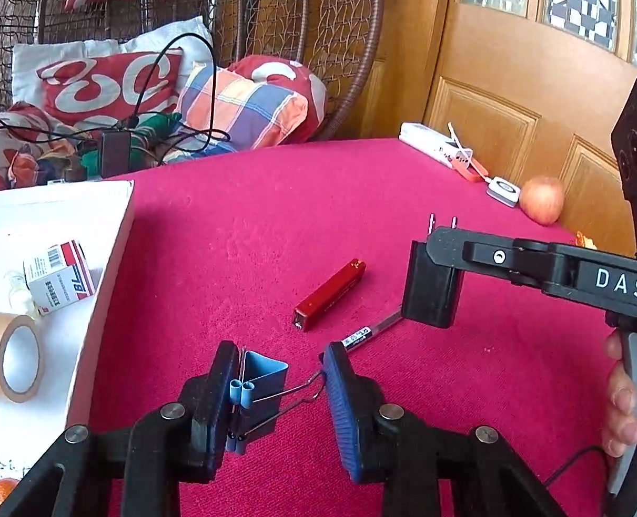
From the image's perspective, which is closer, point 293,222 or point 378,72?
point 293,222

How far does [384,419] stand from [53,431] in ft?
0.564

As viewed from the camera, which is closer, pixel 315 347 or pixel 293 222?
pixel 315 347

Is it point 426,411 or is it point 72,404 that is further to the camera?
point 426,411

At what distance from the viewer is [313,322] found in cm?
22.0

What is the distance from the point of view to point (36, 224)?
0.239m

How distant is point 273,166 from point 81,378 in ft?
1.155

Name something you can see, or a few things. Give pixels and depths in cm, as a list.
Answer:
- red bar [329,293]: 22.6 cm
- blue binder clip [258,385]: 9.5 cm
- white tray [109,267]: 18.4 cm
- black plug adapter [431,291]: 16.0 cm
- red-covered counter [336,214]: 34.5 cm
- pen [370,332]: 21.4 cm

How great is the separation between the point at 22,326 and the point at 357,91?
1.991 feet

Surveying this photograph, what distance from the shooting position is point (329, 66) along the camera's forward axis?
0.614m

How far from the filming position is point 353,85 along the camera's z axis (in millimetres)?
550

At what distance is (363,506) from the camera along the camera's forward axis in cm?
12.9

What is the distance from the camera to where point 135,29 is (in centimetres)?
66.7

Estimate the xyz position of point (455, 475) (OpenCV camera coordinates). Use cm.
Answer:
(3.8, 5.6, 6.6)

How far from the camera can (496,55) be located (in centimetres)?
48.3

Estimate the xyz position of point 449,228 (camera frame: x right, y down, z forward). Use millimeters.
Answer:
(65, -15, 150)

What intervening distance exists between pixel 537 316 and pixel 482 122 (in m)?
0.459

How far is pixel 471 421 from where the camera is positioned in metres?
0.178
